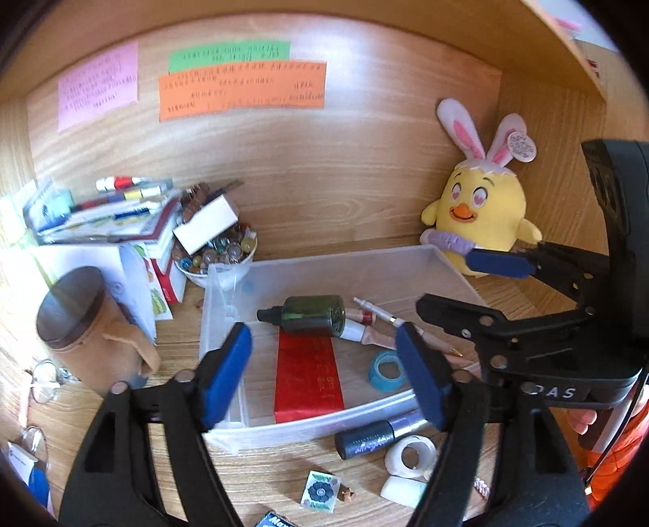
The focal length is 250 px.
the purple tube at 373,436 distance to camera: 15.8 cm.
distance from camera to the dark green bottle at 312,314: 22.8 cm.
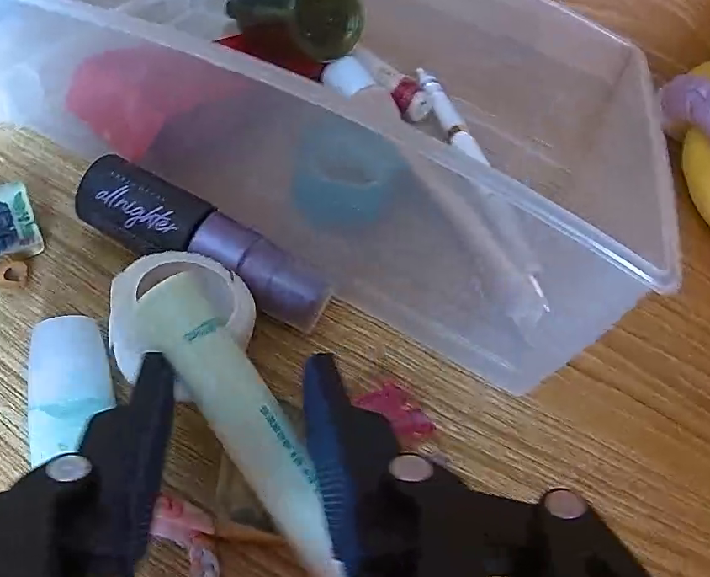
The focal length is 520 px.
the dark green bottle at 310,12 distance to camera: 21.2 cm.
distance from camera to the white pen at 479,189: 11.6 cm.
